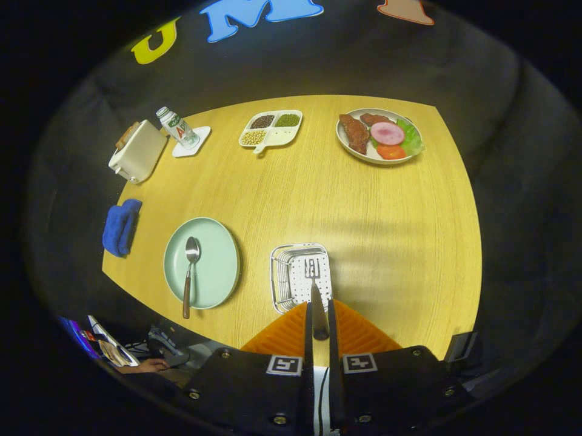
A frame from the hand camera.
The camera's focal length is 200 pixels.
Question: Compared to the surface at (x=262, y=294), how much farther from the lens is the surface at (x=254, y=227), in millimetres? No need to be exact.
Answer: 60 millimeters.

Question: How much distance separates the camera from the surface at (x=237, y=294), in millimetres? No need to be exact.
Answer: 340 millimeters.

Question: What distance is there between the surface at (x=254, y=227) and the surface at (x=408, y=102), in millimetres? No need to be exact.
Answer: 637 millimeters.

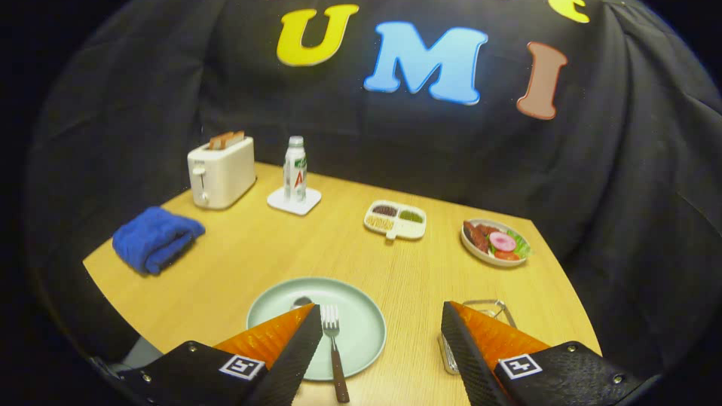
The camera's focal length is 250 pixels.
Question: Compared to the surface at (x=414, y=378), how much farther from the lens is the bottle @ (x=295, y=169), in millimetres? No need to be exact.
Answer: 375 millimeters.

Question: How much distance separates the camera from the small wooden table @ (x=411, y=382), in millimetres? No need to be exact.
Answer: 239 millimeters.

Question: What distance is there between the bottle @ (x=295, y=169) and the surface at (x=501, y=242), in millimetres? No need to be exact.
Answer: 572 millimeters.

